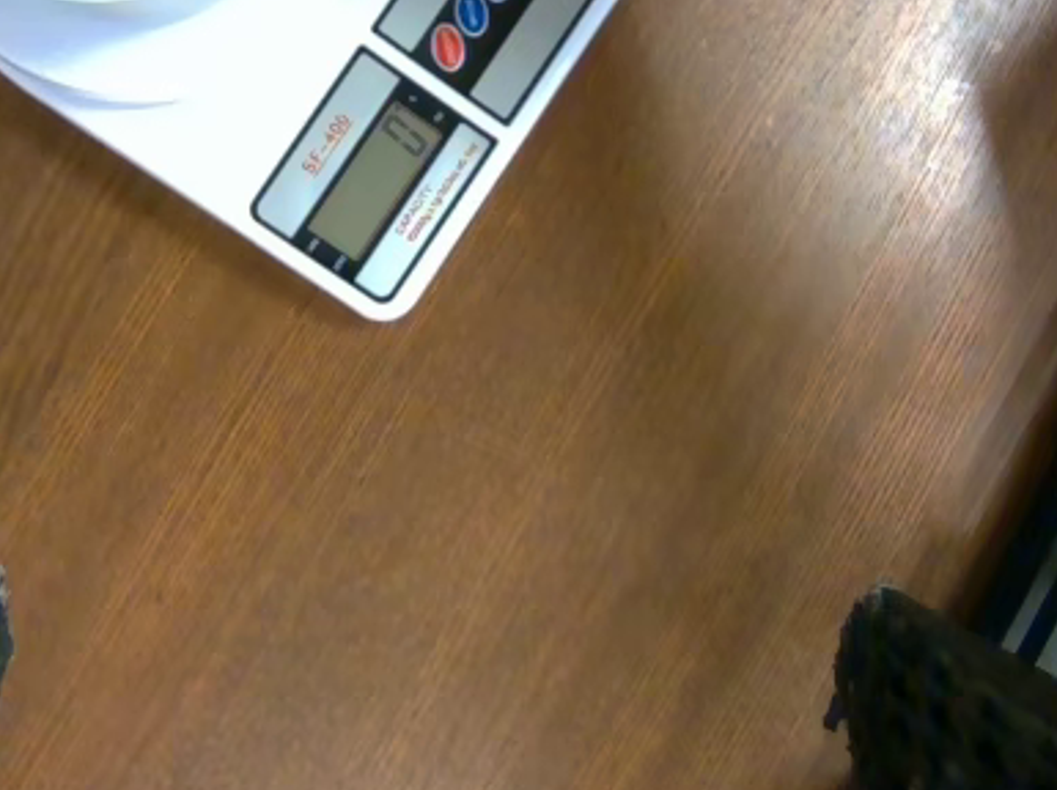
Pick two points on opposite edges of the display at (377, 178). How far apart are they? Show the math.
Real span ≈ 5.1 cm
Opposite edges: (333, 243), (420, 116)
Span in pixels = √((420 - 333)² + (243 - 116)²) = 154 px
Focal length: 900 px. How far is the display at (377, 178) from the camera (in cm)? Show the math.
Distance = focal length · real span / span in pixels = 900 · 5.1 / 154 = 29.8 cm
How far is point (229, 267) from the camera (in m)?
0.313
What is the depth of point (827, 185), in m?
0.321
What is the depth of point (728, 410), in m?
0.316
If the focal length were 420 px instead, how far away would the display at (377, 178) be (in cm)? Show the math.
Distance = focal length · real span / span in pixels = 420 · 5.1 / 154 = 13.9 cm
